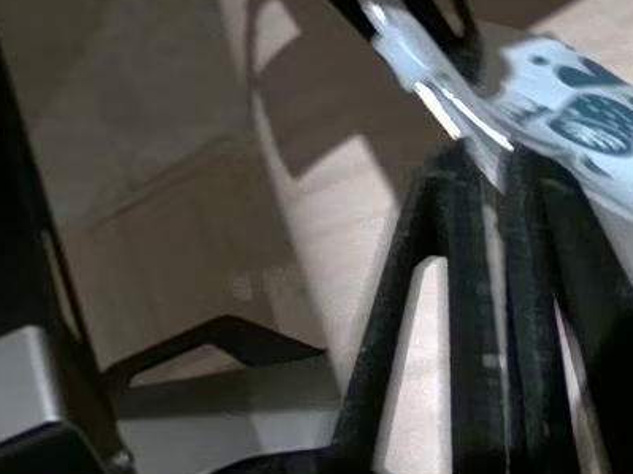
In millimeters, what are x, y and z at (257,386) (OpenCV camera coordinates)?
(-49, 126, 891)

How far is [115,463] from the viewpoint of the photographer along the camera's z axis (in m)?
0.540

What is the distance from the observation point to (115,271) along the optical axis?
1.284 meters

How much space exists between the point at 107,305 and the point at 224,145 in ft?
0.793

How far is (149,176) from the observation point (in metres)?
1.303

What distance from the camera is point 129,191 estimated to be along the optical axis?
1.310 metres

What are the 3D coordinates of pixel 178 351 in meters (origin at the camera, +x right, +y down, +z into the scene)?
(-0.125, 0.102, 0.953)

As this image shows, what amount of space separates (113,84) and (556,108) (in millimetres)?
1194

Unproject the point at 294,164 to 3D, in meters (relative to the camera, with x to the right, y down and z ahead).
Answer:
(-0.007, -0.026, 0.352)

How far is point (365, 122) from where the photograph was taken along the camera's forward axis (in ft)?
1.125

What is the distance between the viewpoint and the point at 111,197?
131.7 centimetres

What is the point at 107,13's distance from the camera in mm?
1407

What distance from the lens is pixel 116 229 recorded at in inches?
51.24

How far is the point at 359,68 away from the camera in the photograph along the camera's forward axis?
1.143ft
